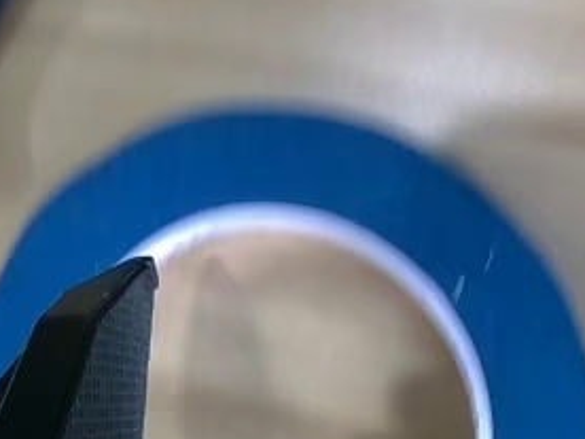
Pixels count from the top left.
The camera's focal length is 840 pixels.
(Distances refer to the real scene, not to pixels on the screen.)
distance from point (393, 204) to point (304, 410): 0.05 m
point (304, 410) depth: 0.19 m
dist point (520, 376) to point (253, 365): 0.06 m
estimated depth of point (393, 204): 0.18 m
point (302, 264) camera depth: 0.19 m
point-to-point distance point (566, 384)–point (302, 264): 0.06 m
